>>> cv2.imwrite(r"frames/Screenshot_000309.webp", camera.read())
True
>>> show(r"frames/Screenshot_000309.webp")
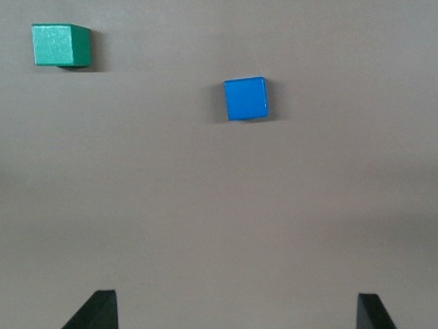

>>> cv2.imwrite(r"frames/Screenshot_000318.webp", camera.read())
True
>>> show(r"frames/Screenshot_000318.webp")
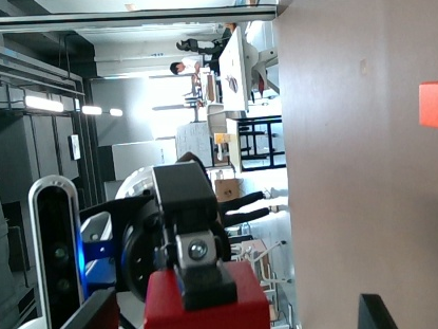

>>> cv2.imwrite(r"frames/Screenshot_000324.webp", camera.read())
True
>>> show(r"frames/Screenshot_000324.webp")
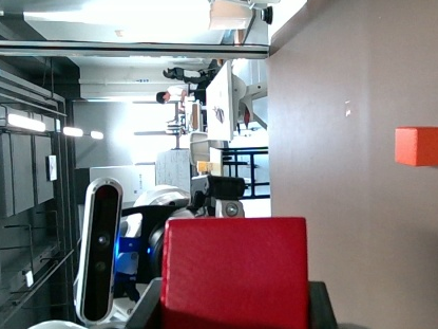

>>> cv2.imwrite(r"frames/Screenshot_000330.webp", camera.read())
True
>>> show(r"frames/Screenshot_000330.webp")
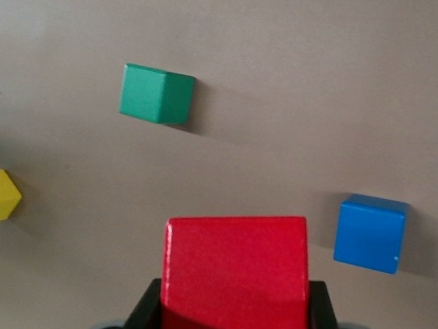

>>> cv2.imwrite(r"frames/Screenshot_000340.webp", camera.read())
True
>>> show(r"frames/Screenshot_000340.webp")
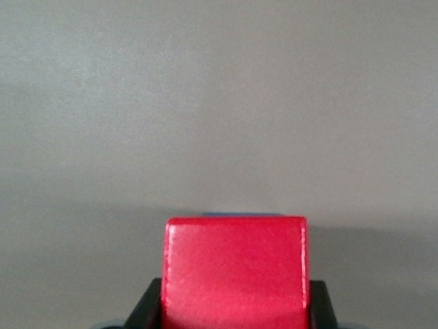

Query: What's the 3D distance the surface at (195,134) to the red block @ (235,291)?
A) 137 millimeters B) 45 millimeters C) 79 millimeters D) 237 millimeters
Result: A
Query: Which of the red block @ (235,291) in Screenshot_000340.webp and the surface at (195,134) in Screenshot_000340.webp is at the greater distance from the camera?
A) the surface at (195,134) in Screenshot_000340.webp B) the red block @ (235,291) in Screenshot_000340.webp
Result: A
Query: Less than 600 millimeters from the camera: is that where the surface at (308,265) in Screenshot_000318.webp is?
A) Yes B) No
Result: B
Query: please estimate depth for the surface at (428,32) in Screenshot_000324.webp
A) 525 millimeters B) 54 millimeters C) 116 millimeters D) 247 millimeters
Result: A
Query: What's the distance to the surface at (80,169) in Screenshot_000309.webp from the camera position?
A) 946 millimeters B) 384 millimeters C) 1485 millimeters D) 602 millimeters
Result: D
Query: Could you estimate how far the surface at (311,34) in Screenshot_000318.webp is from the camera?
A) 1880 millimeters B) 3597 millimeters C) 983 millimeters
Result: C
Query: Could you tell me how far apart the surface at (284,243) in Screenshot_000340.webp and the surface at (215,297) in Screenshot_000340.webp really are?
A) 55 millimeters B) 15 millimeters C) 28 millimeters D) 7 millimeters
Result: C
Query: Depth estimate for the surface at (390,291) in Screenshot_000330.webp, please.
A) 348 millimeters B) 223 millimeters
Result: A
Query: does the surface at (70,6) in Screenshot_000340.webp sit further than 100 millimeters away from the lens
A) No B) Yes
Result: B
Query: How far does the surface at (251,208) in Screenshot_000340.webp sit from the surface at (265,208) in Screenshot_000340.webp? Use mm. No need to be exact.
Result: 8 millimeters
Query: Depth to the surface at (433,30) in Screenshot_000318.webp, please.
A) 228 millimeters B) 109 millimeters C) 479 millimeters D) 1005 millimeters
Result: C
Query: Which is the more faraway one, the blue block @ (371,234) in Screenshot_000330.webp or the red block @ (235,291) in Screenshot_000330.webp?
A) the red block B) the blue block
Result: B
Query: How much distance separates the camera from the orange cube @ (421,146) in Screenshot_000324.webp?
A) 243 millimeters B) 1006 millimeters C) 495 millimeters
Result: C
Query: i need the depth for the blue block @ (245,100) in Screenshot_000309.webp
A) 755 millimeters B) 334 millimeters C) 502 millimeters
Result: C
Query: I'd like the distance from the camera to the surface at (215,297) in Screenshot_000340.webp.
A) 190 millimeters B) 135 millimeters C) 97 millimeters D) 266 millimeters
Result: B
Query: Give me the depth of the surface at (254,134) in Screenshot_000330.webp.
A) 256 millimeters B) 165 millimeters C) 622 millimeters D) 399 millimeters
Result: D
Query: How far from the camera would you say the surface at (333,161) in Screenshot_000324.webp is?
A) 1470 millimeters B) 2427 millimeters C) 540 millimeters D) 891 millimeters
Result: D
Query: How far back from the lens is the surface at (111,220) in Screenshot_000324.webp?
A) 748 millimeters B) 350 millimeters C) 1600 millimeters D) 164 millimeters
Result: B
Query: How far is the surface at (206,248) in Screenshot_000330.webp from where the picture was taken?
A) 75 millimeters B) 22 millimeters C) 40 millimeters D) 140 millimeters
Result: D
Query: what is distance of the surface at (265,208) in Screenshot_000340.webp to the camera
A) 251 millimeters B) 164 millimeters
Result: A
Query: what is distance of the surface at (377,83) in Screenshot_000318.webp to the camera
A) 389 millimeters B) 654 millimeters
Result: B
